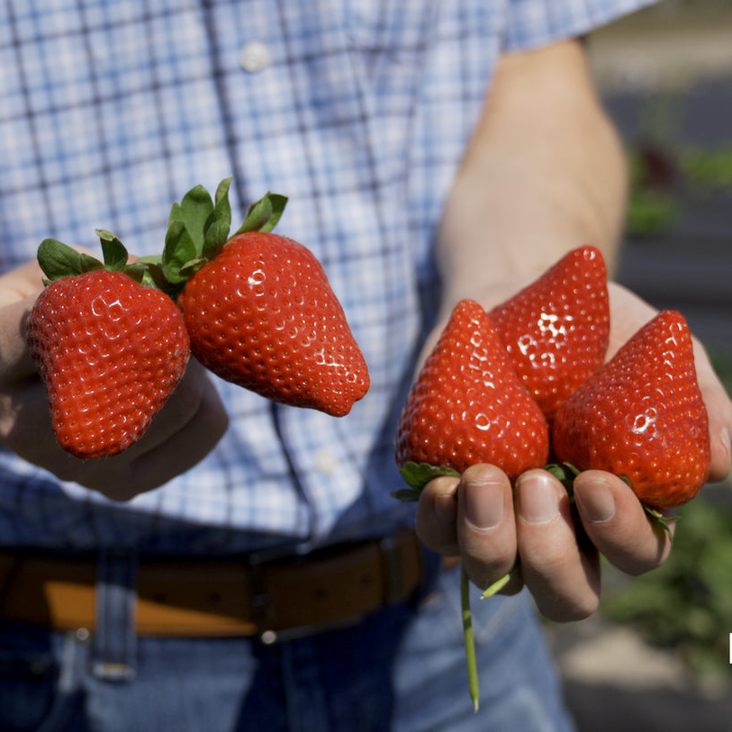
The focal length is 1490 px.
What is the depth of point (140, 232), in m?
0.71
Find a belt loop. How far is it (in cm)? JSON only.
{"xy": [116, 617], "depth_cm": 72.5}
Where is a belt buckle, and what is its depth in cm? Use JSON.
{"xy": [311, 629], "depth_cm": 74.1}
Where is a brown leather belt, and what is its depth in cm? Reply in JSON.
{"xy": [159, 585], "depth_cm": 72.6}
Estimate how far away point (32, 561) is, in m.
0.73
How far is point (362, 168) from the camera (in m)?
0.72
